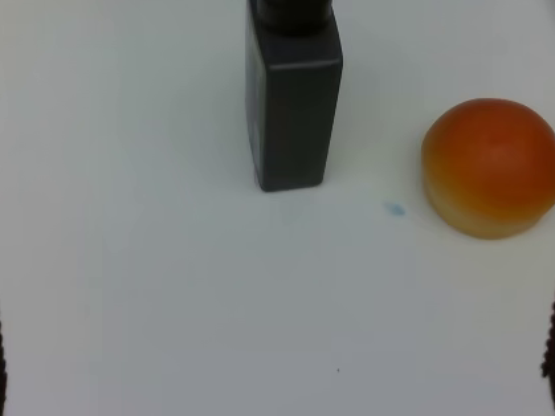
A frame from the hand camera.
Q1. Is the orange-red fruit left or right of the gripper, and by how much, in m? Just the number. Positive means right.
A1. 0.108

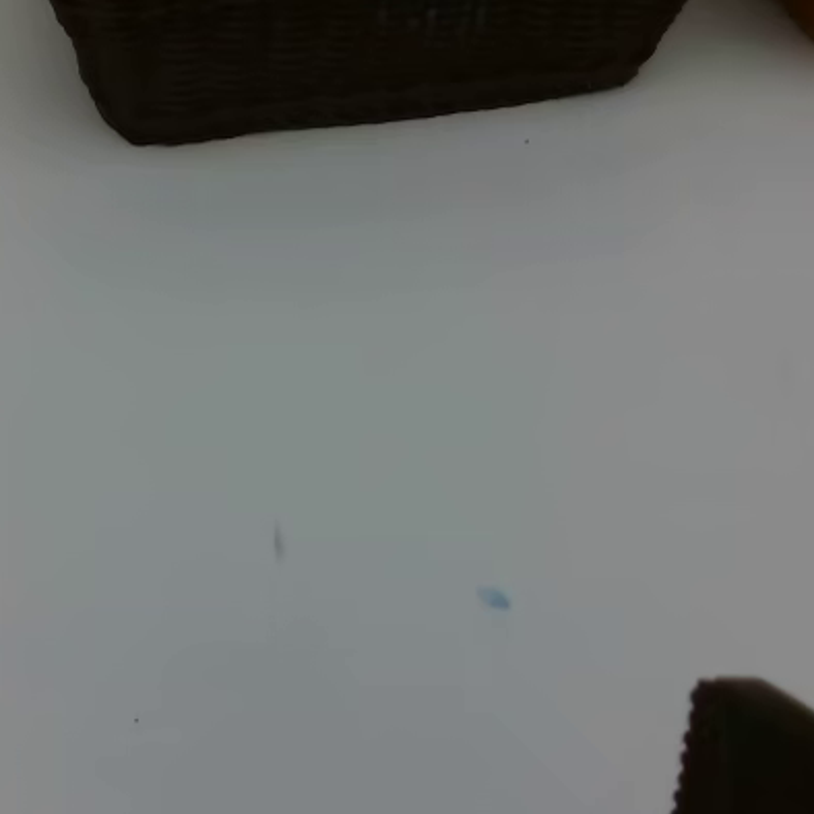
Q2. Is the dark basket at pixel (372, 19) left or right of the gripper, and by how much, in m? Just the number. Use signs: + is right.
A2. 0.053

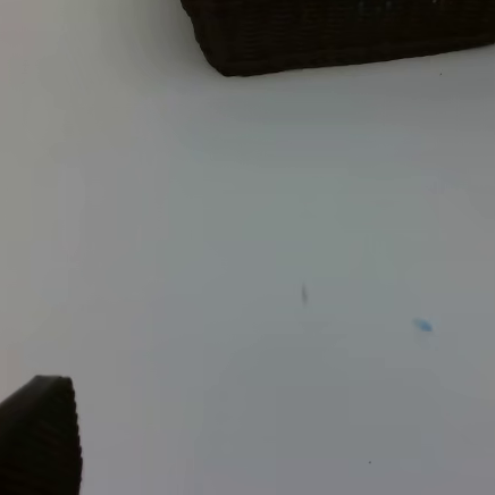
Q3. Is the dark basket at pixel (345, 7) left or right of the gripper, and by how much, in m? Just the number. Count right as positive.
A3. 0.045

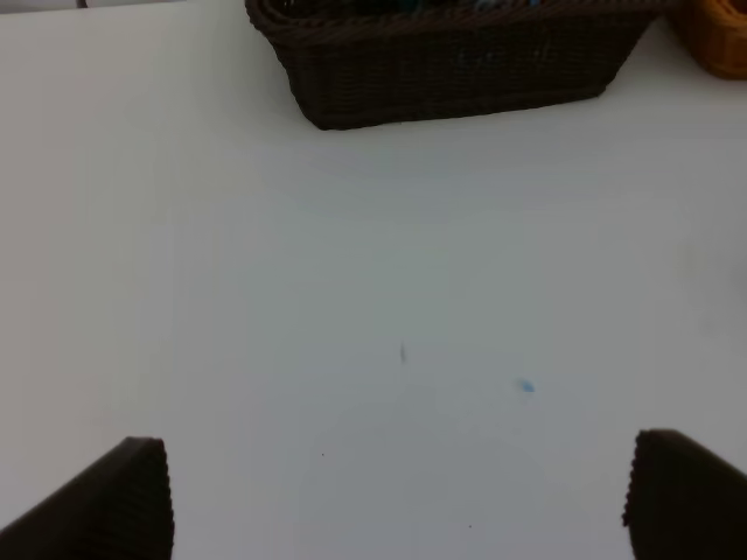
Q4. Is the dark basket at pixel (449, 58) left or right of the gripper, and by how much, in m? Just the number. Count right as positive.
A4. 0.048

